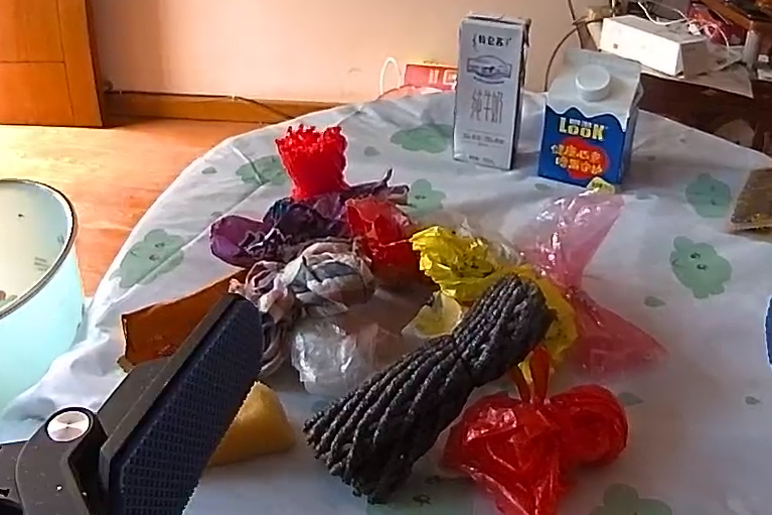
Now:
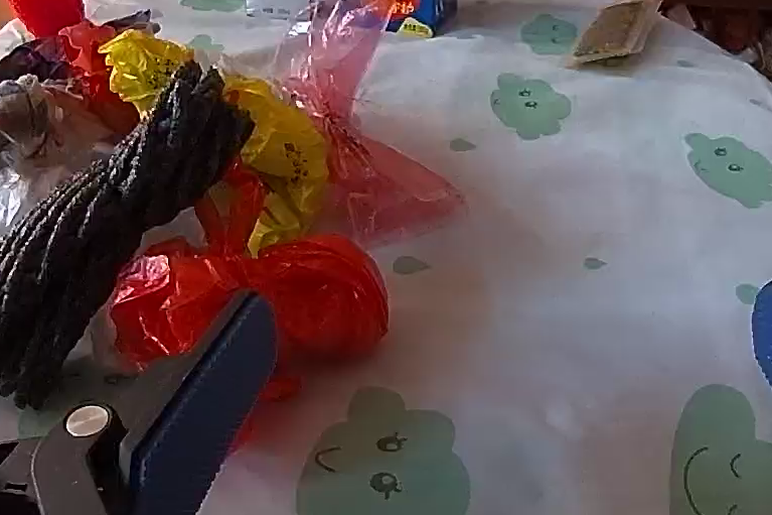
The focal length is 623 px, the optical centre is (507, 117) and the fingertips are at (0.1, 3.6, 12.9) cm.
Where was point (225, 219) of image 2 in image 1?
[528, 376]
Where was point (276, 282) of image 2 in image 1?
[570, 421]
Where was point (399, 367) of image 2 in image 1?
[632, 470]
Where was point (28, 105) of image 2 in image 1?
[362, 283]
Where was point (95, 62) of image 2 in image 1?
[386, 236]
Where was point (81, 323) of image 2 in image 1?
[426, 447]
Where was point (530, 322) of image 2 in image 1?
[713, 441]
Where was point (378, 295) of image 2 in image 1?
[625, 425]
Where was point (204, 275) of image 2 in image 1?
[537, 421]
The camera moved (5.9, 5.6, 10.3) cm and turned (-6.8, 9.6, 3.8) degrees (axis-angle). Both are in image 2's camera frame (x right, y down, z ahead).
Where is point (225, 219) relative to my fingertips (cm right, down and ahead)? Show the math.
In image 1: (528, 376)
Lens distortion: too large to triangulate
Depth ≈ 17.5 cm
Right of the camera ≈ -8.6 cm
Down from the camera ≈ 3.1 cm
Offset = (right, down, depth) - fingertips = (-8.6, 3.1, 17.5) - (0.1, 3.6, 12.9) = (-8.7, -0.5, 4.6) cm
If I closed now, would that point be between the fingertips? no
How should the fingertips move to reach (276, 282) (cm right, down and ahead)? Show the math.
In image 1: (570, 421)
Lens distortion: too large to triangulate
Depth ≈ 16.4 cm
Right of the camera ≈ -6.6 cm
Down from the camera ≈ 4.7 cm
Offset = (right, down, depth) - fingertips = (-6.6, 4.7, 16.4) - (0.1, 3.6, 12.9) = (-6.7, 1.1, 3.5) cm
If I closed now, would that point be between the fingertips? no
